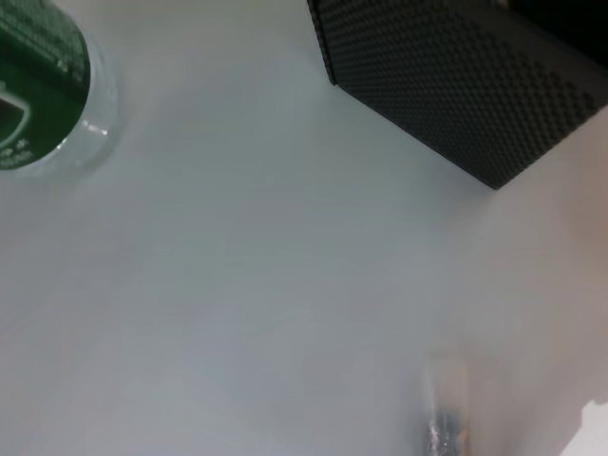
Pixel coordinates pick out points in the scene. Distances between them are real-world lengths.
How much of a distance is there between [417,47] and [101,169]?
13.5cm

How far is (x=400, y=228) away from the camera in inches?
7.83

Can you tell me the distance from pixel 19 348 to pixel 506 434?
0.567ft

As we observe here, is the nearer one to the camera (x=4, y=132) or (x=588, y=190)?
(x=4, y=132)

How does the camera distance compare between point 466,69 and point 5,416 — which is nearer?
point 466,69

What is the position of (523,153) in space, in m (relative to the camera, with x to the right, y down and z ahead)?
(0.054, -0.019, 0.145)

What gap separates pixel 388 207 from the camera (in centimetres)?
20.0

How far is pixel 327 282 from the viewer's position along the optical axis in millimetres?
200

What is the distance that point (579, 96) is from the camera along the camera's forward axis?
0.331 feet

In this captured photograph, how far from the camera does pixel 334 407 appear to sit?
0.642 ft

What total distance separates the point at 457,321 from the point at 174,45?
143 mm

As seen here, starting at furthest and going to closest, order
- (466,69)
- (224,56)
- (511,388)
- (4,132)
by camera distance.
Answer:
1. (224,56)
2. (511,388)
3. (4,132)
4. (466,69)

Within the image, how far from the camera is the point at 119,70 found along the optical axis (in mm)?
218

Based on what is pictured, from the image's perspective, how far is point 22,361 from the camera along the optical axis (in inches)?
8.31

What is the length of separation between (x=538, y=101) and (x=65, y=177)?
0.171 meters

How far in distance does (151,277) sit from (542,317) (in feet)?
0.444

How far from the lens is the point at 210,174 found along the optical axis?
0.209 metres

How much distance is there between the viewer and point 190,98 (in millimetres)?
213

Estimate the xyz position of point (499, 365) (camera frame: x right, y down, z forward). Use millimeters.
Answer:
(62, 45, 191)

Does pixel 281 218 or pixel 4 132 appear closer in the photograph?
pixel 4 132

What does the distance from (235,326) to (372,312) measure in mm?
49

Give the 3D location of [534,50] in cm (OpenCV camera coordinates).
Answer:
(3.7, -3.0, 9.7)

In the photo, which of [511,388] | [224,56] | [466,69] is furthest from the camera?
[224,56]
